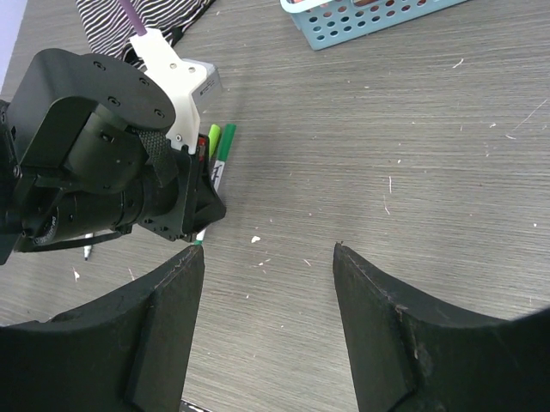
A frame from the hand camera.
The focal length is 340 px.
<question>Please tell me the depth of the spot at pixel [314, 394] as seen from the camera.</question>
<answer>roughly 32.2 cm</answer>
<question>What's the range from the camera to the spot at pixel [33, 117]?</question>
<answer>roughly 16.4 cm</answer>
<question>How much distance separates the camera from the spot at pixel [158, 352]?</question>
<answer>roughly 9.2 cm</answer>
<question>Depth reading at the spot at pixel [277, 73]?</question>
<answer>roughly 40.6 cm</answer>
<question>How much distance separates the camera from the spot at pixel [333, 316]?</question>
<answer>roughly 32.9 cm</answer>
